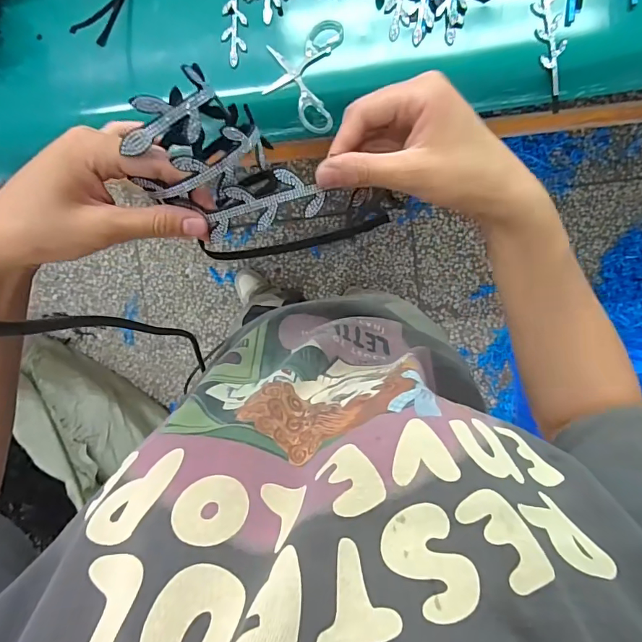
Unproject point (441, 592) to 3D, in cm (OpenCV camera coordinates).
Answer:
(4.5, 10.1, 16.3)

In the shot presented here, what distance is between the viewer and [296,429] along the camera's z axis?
25.4 centimetres

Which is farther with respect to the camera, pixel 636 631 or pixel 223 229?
pixel 223 229

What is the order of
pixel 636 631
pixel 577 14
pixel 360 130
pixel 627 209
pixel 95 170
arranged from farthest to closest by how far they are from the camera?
pixel 627 209
pixel 577 14
pixel 360 130
pixel 95 170
pixel 636 631

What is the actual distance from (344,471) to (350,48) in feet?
1.708

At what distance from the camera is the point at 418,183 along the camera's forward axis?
0.250m

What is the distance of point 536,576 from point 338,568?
0.071 metres

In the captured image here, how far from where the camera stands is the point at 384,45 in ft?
1.734

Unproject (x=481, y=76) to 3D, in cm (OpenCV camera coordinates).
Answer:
(19.5, -29.8, 53.5)

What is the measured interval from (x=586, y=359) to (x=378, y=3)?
489 mm

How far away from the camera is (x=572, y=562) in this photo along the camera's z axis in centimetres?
16.9

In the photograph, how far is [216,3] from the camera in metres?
0.531

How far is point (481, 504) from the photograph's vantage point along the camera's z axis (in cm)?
18.0

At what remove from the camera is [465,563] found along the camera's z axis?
0.551 ft

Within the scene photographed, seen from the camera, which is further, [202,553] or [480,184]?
[480,184]

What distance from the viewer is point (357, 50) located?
1.742ft

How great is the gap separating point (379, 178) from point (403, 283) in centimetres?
104.4

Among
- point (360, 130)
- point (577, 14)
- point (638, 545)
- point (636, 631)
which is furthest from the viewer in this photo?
point (577, 14)

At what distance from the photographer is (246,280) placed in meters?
1.249

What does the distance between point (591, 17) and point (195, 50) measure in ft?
1.541

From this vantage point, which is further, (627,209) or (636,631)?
(627,209)

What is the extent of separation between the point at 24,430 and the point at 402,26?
1217 millimetres

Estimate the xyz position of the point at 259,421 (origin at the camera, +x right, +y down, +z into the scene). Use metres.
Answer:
(-0.034, 0.055, 0.240)
